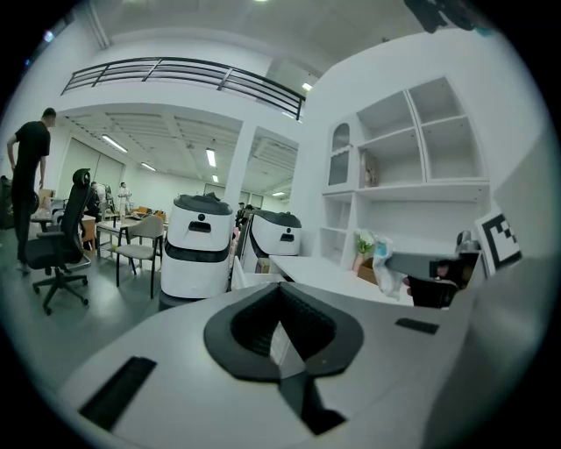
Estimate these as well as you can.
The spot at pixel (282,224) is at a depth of 49 in.
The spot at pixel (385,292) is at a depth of 6 in.
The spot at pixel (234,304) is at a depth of 3 in.
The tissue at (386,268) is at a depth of 6 in.
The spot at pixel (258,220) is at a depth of 50 in.
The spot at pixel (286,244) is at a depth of 50 in.
